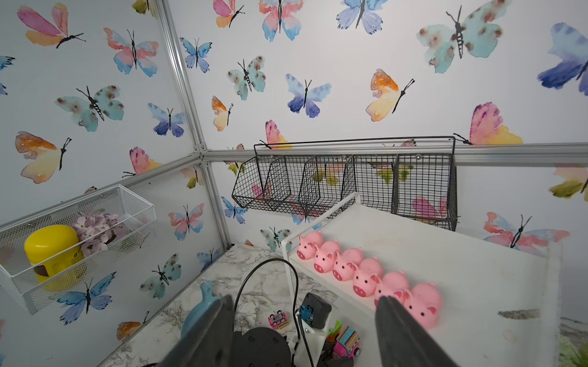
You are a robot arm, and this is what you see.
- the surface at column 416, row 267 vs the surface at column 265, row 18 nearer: The surface at column 416, row 267.
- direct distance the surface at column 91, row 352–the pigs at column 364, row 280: 32.7 in.
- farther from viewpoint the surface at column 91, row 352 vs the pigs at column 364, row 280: The surface at column 91, row 352.
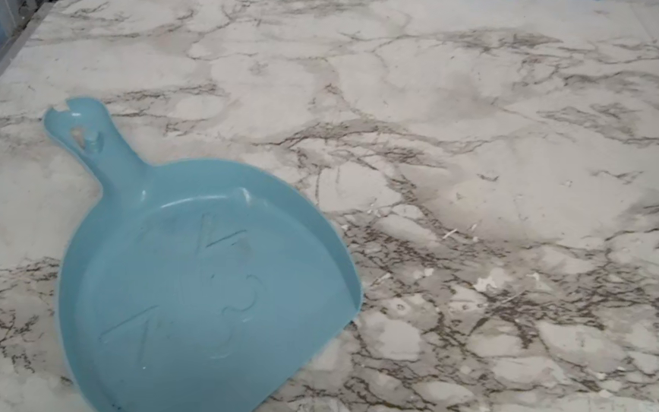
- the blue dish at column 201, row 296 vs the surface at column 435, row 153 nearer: The blue dish at column 201, row 296.
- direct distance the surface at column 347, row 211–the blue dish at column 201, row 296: 3.9 in.
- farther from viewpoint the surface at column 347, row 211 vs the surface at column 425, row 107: The surface at column 425, row 107.
